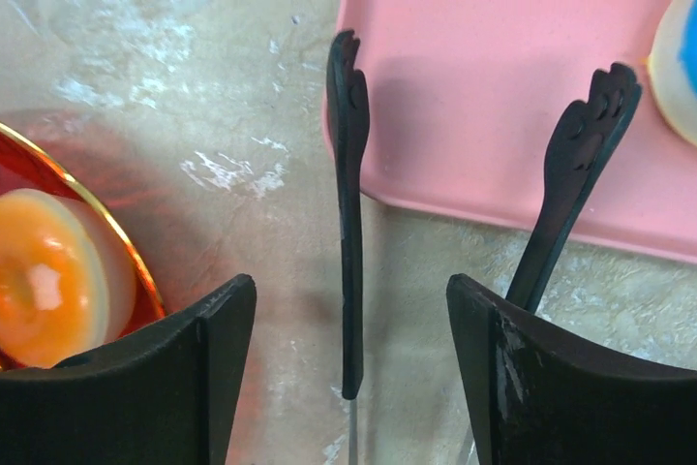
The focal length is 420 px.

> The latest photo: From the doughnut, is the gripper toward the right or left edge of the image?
right
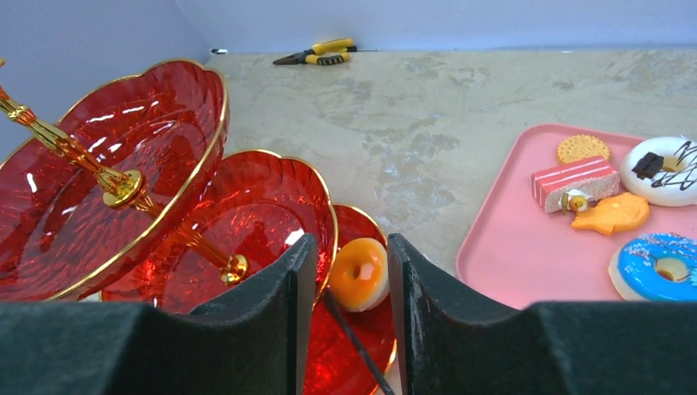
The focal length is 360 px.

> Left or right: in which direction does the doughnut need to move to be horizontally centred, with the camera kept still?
left
